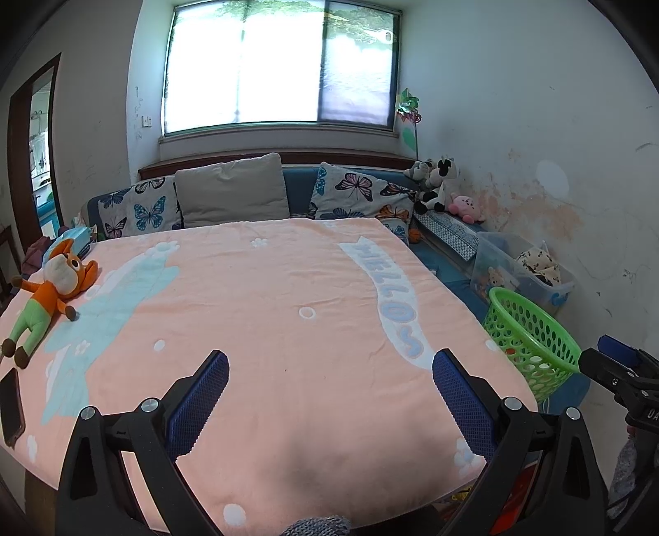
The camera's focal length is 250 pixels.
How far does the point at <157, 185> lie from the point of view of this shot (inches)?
Around 42.9 in.
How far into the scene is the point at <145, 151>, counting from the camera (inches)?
Looks like 52.2 in.
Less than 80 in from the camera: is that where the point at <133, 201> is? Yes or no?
yes
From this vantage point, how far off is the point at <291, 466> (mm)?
Roughly 189 mm from the viewpoint.
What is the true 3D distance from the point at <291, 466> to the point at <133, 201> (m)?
It comes to 1.480 m.
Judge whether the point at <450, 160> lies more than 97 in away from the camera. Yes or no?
no
